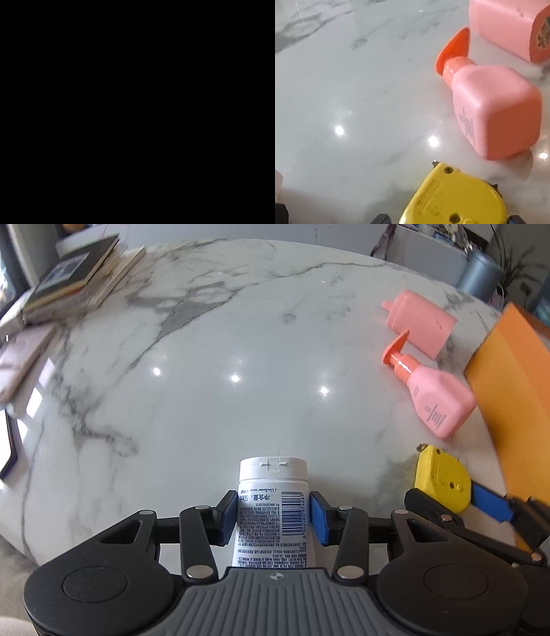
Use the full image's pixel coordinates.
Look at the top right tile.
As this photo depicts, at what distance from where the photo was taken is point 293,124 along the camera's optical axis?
25.4 centimetres

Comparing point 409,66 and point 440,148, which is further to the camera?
point 409,66

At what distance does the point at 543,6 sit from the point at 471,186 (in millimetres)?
165

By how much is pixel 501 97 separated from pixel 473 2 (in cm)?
13.9

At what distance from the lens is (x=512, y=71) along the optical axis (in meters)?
0.187

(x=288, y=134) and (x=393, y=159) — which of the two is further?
(x=288, y=134)

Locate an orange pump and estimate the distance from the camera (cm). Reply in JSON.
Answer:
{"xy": [494, 110], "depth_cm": 17.1}

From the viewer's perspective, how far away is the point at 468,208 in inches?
5.29

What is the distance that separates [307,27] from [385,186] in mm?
273

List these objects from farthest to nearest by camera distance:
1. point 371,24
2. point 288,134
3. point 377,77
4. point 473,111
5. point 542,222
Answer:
1. point 371,24
2. point 377,77
3. point 288,134
4. point 473,111
5. point 542,222

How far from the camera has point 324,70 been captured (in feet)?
0.998

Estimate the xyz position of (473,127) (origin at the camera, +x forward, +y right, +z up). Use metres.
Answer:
(0.186, 0.036, -0.009)

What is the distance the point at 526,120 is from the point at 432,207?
75 mm

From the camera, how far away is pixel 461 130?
220 millimetres

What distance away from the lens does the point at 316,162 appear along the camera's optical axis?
0.720 ft

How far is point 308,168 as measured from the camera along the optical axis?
21.6cm

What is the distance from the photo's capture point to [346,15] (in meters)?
0.391

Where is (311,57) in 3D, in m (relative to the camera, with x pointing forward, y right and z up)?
(0.327, -0.107, 0.058)
